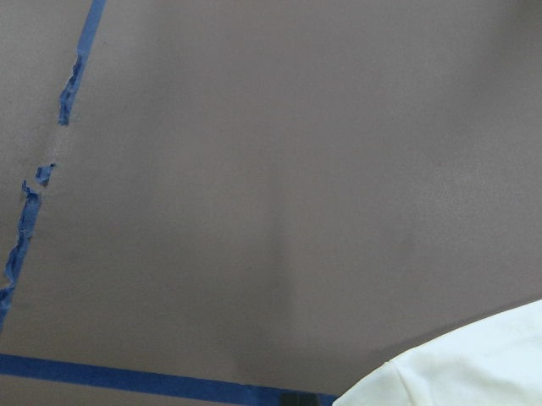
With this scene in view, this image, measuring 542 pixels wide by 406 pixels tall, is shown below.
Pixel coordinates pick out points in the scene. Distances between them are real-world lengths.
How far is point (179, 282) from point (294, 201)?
81 mm

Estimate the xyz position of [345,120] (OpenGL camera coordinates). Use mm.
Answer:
(48, 55, -255)

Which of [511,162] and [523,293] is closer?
[523,293]

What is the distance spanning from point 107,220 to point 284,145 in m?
0.116

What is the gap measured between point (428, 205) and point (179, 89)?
17.5cm

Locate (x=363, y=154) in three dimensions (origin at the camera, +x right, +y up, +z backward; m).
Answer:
(0.058, 0.032, -0.247)

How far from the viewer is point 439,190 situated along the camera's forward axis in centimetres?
23.9

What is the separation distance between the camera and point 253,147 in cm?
24.8

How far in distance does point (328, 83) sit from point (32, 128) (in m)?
0.195

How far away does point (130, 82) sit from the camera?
0.264 m

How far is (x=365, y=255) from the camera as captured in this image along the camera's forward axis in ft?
0.741

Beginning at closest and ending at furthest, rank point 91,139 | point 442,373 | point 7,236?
1. point 442,373
2. point 7,236
3. point 91,139

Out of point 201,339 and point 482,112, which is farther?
point 482,112

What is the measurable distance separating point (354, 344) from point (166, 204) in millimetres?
133

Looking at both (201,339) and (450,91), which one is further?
(450,91)

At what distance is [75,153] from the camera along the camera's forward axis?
24.7cm

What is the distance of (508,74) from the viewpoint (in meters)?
0.267

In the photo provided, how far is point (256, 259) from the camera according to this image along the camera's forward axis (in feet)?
0.738

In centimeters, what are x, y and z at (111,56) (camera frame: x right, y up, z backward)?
(-11.0, 10.3, -27.1)

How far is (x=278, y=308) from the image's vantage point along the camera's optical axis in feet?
0.708

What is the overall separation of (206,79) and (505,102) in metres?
0.199

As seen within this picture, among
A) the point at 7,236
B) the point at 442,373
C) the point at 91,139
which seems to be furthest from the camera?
the point at 91,139

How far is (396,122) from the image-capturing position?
25.5 centimetres
